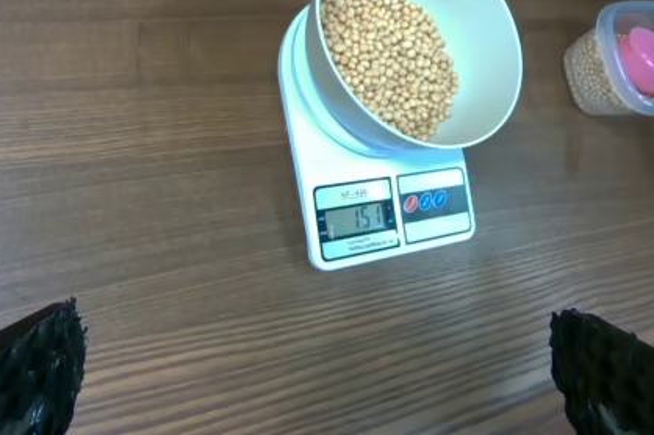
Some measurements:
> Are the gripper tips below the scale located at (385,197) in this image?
yes
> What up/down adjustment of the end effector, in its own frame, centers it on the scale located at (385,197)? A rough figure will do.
13 cm down
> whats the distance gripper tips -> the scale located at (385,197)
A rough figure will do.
31 cm
